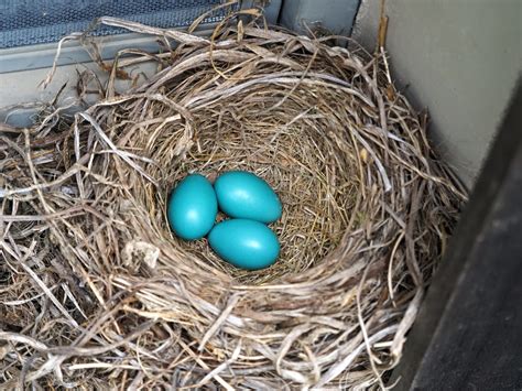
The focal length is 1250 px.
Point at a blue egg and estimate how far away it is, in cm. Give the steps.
Location: (245, 243)
Edges: (209, 234), (278, 252)
Size in the image = sqrt((278 - 209)**2 + (252 - 234)**2) = 71 px
Real size ~ 2.8 cm
Depth = focal length * real size / size in the image = 1250 * 2.8 / 71 = 49.3 cm
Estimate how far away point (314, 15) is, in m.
0.52
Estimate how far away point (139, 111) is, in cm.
49.3
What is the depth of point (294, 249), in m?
0.51
